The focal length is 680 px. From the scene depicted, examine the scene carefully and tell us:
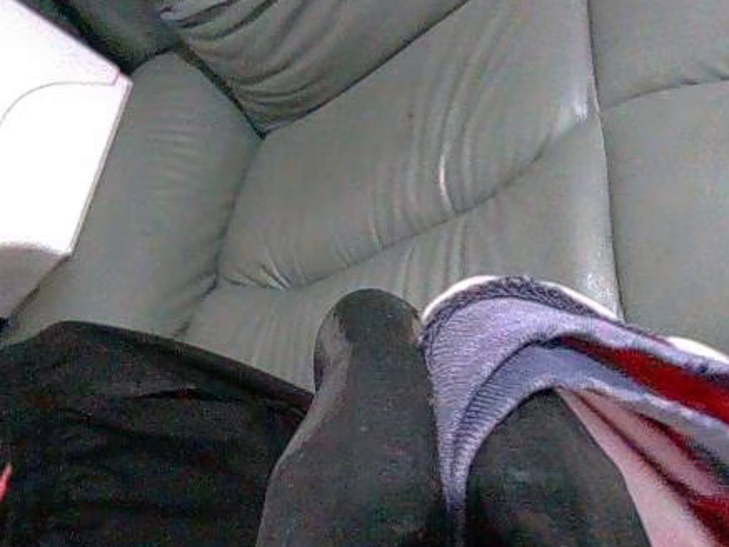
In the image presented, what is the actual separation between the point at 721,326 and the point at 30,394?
1.456 ft

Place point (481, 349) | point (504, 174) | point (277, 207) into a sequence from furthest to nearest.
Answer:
point (277, 207), point (504, 174), point (481, 349)

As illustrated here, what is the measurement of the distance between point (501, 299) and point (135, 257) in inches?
31.97

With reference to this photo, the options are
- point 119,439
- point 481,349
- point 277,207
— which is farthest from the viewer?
point 277,207

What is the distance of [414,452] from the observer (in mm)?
60

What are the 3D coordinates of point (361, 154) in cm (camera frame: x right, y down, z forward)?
(-0.4, -13.3, 76.0)

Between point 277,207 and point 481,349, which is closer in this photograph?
point 481,349

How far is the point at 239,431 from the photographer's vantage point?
0.49m

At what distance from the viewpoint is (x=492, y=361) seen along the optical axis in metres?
0.07

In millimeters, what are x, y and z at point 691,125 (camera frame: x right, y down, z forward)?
(230, -104, 474)

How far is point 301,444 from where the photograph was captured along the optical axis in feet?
0.21

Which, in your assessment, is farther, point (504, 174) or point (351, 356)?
point (504, 174)

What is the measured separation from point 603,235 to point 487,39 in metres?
0.29

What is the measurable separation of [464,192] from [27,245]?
1.769 ft

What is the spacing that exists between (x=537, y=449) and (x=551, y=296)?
2.5 centimetres

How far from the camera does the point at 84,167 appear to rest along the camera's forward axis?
90.2cm

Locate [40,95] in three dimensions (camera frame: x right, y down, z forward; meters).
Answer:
(-0.419, -0.230, 0.890)

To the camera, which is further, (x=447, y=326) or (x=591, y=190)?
(x=591, y=190)

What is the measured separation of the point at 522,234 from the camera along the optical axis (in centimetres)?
53.5

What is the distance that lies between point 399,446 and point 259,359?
667 mm

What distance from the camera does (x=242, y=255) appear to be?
33.40 inches

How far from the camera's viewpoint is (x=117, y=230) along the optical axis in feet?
2.80

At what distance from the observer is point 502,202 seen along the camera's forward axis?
574 mm
